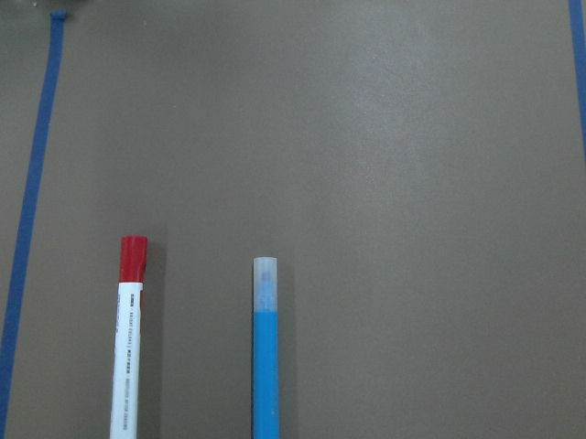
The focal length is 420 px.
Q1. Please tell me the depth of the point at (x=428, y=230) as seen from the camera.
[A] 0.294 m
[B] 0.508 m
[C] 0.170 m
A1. [A] 0.294 m

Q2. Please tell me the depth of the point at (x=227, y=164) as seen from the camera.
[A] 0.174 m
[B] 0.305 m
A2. [B] 0.305 m

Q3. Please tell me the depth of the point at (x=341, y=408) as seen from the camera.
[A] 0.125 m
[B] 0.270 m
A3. [B] 0.270 m

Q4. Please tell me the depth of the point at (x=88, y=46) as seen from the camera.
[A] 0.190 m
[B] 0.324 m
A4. [B] 0.324 m

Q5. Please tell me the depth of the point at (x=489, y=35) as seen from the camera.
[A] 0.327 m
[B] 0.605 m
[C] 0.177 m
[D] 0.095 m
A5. [A] 0.327 m

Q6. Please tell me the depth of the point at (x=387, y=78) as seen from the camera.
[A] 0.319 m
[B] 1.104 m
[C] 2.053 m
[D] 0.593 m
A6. [A] 0.319 m

